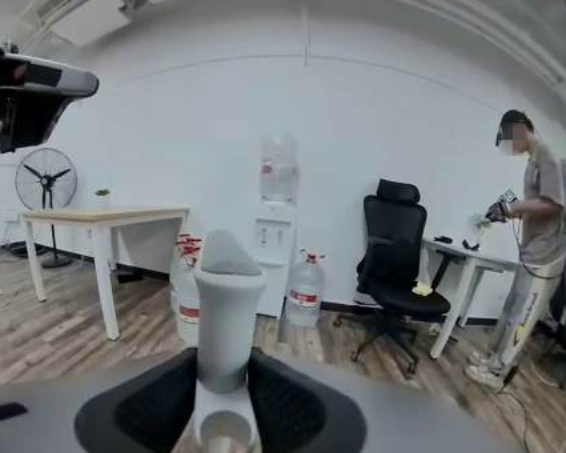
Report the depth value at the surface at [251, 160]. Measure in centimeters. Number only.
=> 158.7
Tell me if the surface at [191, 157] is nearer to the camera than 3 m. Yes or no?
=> Yes
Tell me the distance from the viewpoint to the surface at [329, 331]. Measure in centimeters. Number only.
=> 138.2
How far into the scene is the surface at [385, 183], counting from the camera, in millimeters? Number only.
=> 1542
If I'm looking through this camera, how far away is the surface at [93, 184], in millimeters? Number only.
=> 1594
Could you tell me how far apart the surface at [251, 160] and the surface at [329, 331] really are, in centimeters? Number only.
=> 142.1
